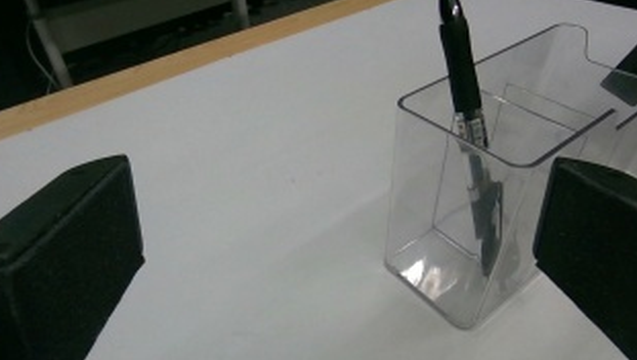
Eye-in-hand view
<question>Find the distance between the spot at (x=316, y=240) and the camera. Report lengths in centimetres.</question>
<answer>26.6 cm.</answer>
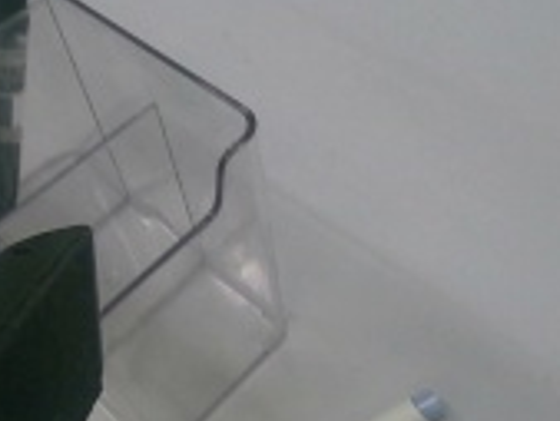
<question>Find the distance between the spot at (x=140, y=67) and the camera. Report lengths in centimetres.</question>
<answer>18.4 cm.</answer>
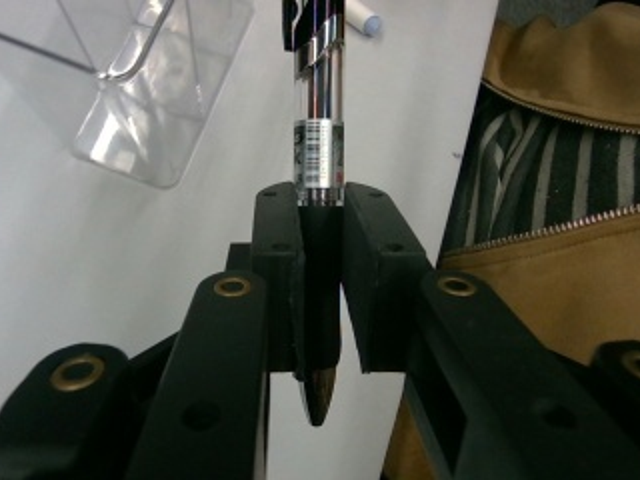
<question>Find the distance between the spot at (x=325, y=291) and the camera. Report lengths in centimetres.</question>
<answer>9.9 cm.</answer>
